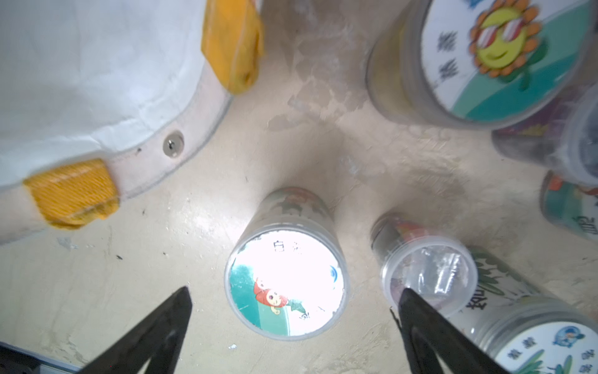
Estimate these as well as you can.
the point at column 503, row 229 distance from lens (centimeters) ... 21.4
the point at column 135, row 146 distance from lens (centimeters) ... 13.6
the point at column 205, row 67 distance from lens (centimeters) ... 10.5
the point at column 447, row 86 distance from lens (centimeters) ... 10.6
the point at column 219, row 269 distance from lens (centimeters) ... 23.8
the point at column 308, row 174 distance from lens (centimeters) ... 20.8
